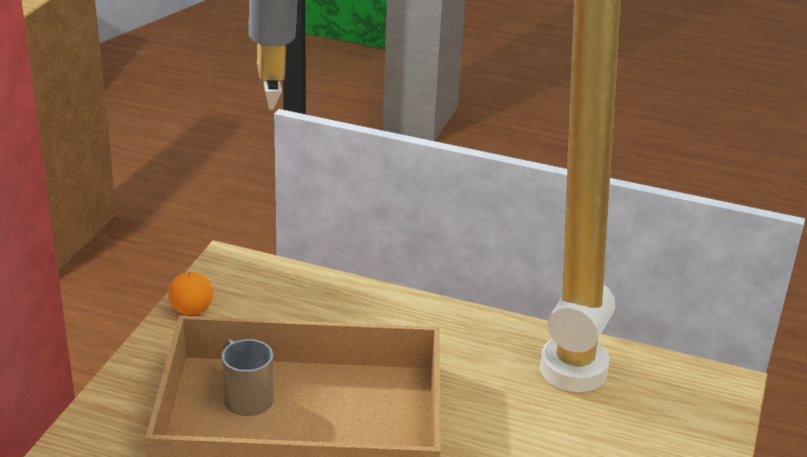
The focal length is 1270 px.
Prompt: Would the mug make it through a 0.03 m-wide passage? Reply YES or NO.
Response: NO

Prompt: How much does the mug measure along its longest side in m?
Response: approximately 0.11 m

